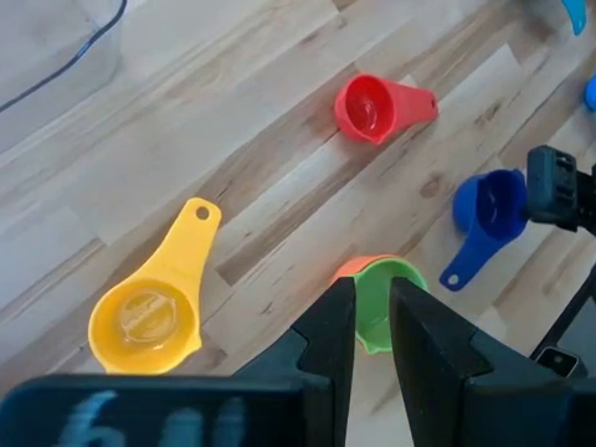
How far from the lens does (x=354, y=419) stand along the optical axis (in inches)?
15.48

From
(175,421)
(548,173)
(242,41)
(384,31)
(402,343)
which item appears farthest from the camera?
(384,31)

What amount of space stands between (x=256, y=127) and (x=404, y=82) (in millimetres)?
169

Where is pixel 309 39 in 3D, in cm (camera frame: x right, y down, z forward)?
(1.2, -17.5, 38.3)

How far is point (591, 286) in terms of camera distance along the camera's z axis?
504 mm

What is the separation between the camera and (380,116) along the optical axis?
0.390m

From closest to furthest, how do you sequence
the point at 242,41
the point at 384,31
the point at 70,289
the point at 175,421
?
the point at 175,421 → the point at 70,289 → the point at 242,41 → the point at 384,31

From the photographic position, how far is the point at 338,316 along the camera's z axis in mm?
80

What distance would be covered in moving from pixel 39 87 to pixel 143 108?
0.231 ft

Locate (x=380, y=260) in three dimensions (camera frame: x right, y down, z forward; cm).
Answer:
(7.2, 3.2, 34.2)

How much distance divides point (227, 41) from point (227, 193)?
13.3 centimetres

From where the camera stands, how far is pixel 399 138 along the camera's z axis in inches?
16.24

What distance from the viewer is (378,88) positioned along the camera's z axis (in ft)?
1.241

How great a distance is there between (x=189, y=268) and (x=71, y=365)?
0.386 ft

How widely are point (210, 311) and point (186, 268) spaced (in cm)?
6.1

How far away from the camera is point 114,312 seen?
307 millimetres

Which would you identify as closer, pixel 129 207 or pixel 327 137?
pixel 129 207

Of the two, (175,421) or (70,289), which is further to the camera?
(70,289)

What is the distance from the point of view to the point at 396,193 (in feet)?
1.348

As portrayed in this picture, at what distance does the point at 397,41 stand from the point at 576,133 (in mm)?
290

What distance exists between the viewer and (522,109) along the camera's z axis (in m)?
0.468

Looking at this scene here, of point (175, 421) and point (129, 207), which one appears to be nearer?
point (175, 421)

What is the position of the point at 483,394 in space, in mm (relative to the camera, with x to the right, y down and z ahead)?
(25, 23, 51)
